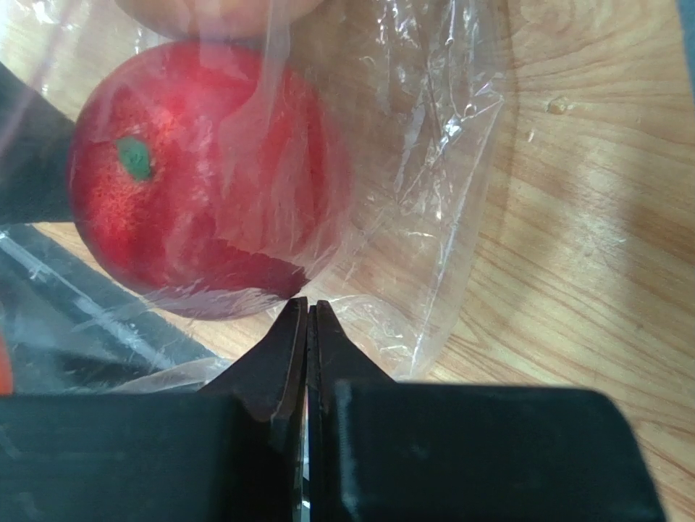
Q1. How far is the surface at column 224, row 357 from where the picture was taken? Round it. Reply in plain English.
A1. Looks like 8 in.

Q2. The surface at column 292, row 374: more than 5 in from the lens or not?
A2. no

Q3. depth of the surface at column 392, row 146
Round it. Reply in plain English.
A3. Depth: 6 in.

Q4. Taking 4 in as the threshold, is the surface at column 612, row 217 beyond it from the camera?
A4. yes

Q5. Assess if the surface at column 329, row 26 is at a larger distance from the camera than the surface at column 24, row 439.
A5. yes

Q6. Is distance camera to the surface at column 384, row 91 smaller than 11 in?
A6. yes

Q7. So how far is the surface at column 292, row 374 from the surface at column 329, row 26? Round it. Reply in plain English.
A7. Somewhere around 4 in.

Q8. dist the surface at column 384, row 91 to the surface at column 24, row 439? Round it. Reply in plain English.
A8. Estimated: 5 in.

